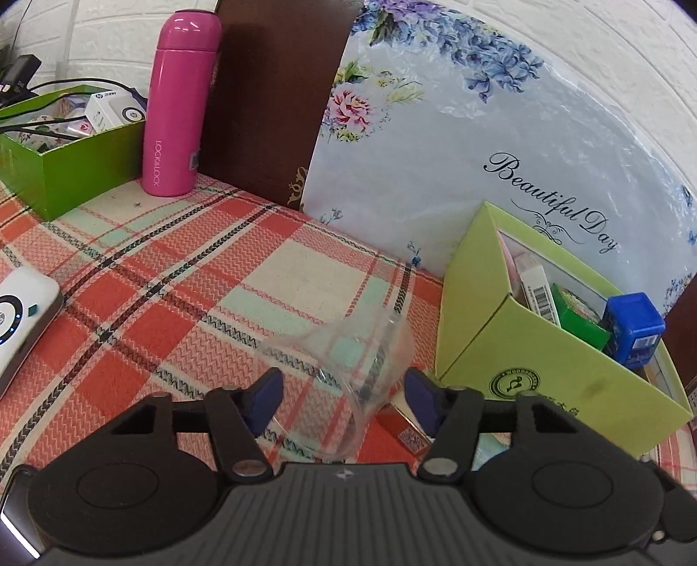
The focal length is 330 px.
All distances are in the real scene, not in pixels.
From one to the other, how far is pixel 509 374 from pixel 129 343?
0.767ft

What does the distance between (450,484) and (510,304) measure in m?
0.127

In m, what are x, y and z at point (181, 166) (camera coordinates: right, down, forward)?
(-0.162, -0.129, 0.277)

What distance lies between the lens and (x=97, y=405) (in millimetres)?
125

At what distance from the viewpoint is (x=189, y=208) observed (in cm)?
27.3

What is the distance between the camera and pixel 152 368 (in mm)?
154

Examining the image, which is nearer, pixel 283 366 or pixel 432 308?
pixel 283 366

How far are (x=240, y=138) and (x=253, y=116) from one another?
0.097 ft

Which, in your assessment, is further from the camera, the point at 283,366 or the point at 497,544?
the point at 283,366

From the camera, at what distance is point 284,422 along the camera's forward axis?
0.162 meters

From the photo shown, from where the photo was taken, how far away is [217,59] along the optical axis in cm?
25.9

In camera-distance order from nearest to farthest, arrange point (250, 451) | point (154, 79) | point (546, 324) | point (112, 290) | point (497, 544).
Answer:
point (497, 544), point (250, 451), point (546, 324), point (112, 290), point (154, 79)

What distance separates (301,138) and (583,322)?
310 millimetres

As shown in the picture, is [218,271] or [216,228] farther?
[216,228]

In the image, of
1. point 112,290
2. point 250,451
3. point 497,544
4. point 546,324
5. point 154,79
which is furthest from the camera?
point 154,79

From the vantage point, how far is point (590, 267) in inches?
10.54

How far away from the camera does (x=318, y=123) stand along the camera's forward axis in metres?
0.274

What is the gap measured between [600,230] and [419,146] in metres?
0.202

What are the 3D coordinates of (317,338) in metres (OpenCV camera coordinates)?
(-0.017, 0.028, 0.210)

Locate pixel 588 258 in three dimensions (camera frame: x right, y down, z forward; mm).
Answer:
(255, -38, 265)

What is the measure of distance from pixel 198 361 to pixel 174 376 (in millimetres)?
18

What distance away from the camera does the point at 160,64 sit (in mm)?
203

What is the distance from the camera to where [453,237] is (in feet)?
1.000
